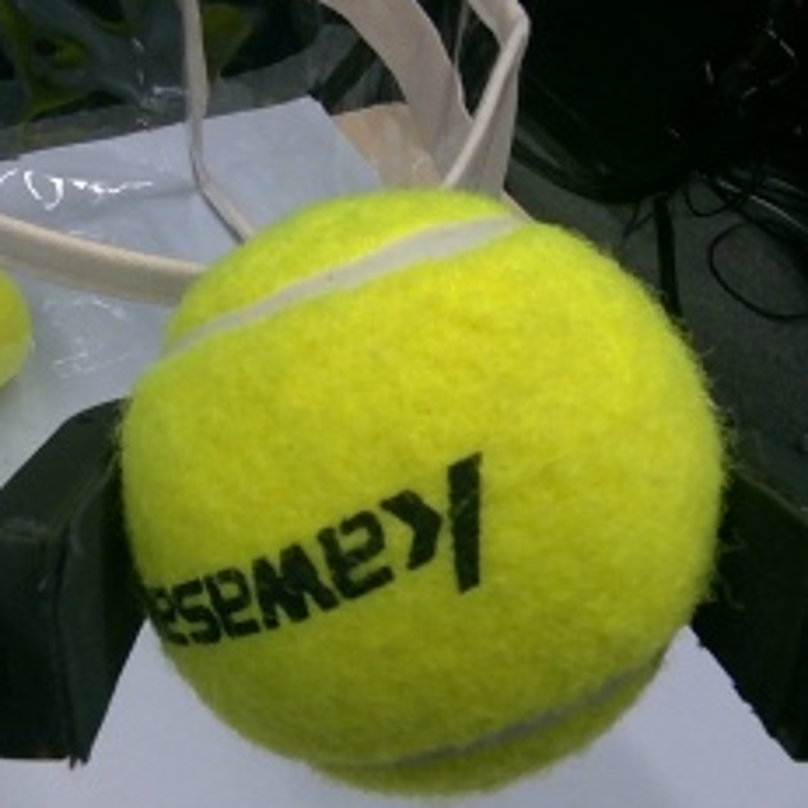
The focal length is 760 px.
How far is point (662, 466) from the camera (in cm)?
6.8
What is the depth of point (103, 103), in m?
0.387
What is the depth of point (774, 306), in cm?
149.0
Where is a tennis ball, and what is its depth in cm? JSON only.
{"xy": [424, 473], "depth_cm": 6.4}
